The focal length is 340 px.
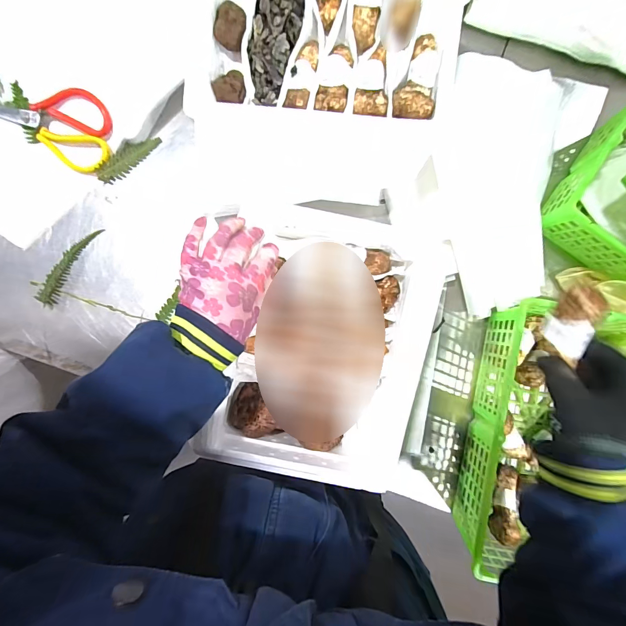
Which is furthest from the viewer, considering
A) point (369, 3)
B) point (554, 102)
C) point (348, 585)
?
point (554, 102)

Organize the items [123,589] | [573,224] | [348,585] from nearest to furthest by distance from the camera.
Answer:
[123,589], [348,585], [573,224]

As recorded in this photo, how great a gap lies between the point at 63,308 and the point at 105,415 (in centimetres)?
33.2

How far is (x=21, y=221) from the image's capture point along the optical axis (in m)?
0.491

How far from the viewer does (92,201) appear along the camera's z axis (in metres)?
0.494

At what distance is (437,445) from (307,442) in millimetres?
221

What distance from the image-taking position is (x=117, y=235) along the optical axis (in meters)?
0.502

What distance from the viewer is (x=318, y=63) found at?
15.10 inches

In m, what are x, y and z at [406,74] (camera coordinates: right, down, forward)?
(0.105, -0.267, 0.381)

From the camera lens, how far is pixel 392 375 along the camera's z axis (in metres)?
0.421

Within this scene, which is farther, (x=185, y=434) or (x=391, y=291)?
(x=391, y=291)

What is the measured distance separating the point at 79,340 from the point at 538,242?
2.196 ft

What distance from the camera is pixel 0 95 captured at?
0.485 m

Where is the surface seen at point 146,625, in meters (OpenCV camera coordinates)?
(-0.077, 0.145, 0.157)

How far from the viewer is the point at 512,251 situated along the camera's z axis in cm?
47.4

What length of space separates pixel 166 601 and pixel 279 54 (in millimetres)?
478

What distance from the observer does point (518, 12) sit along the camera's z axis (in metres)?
0.495

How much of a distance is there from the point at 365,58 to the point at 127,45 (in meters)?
0.358

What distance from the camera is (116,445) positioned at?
0.842 ft

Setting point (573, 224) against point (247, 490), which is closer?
point (247, 490)

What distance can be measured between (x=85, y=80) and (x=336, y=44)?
36.4 centimetres

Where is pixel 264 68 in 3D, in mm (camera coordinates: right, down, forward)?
(-54, -272, 377)
